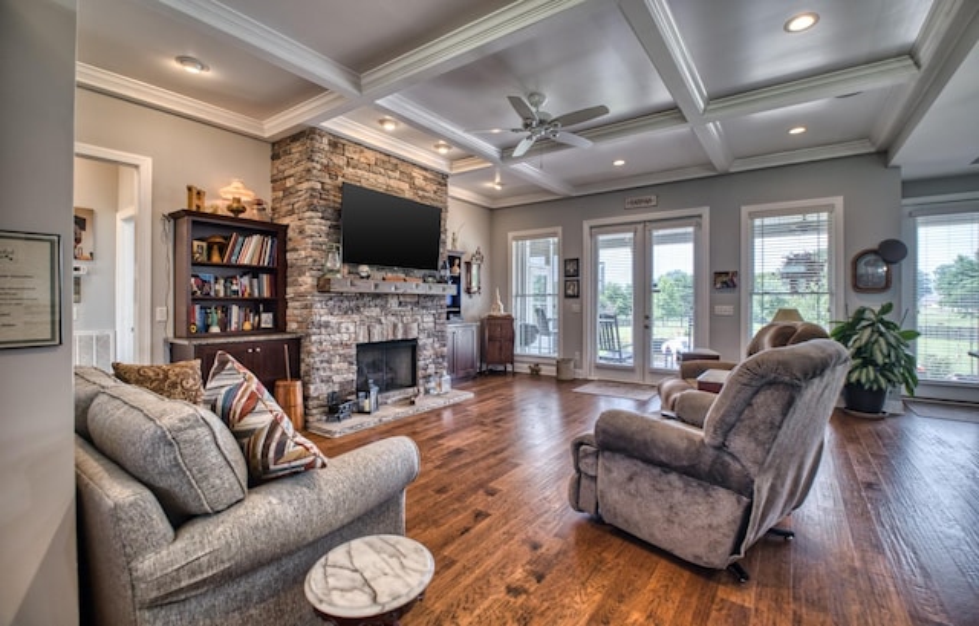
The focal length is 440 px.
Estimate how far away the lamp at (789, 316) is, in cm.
456.4
